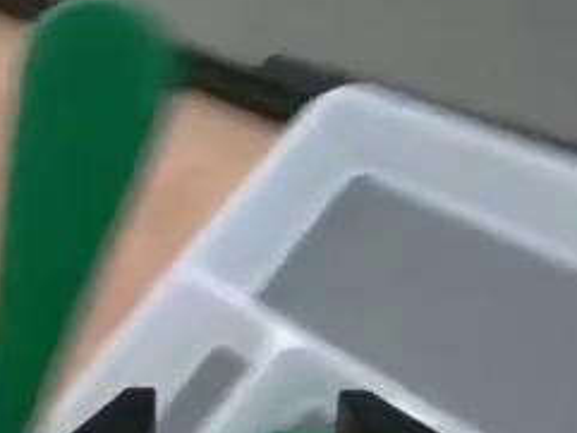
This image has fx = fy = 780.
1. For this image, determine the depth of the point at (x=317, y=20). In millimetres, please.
~1784 mm.
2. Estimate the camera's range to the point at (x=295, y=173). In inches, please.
~15.3 in.
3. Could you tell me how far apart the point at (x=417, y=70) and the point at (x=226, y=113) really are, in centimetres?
~121.3 cm.
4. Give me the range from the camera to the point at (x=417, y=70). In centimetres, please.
~162.5 cm.
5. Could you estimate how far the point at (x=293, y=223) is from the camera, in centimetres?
~39.9 cm.
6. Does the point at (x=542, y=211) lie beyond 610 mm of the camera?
No.
